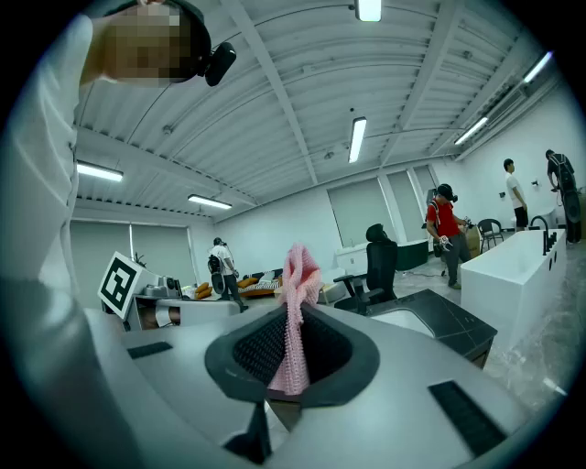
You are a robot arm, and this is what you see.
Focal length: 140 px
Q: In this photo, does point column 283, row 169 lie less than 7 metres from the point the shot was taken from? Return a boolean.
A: true
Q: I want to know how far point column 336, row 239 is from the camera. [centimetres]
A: Looks like 358.9 centimetres.
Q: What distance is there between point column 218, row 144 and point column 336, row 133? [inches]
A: I get 77.1 inches.
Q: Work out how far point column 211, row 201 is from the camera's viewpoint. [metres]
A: Around 2.540 metres.
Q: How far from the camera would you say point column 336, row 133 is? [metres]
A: 2.066 metres or so.
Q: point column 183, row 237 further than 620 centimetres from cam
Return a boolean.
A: false
